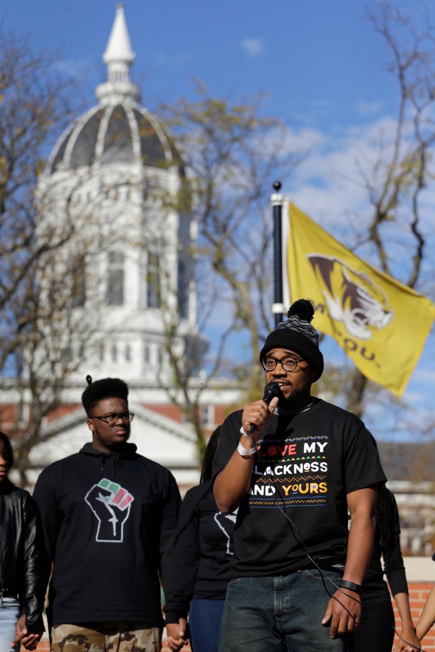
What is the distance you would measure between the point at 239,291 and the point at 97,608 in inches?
1001

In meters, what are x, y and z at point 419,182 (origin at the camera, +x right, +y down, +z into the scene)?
(4.81, -3.42, 24.31)

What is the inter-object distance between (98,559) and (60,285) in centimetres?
2135

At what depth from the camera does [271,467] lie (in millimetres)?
3992

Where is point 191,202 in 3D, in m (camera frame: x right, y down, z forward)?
(-0.80, -3.82, 31.41)

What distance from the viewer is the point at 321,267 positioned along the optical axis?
10.4 m

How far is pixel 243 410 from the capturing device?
392cm

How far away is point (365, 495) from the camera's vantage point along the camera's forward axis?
13.0 feet

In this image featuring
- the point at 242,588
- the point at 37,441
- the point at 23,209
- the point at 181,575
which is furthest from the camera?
the point at 37,441

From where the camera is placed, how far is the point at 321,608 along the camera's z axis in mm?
3836

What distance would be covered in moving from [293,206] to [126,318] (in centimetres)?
2317

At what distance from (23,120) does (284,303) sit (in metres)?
12.7

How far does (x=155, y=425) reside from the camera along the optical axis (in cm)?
6394

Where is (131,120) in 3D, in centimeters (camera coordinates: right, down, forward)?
(-253, -608, 3012)

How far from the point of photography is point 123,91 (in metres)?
41.0

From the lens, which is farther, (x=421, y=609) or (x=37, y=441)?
(x=37, y=441)

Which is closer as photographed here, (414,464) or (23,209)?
(23,209)

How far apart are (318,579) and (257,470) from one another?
18.7 inches

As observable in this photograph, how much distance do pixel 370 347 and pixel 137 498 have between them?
202 inches

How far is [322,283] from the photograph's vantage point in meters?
10.4

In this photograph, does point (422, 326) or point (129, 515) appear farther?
point (422, 326)

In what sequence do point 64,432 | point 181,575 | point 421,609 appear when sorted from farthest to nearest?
point 64,432, point 421,609, point 181,575

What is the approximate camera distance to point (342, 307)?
10289 millimetres
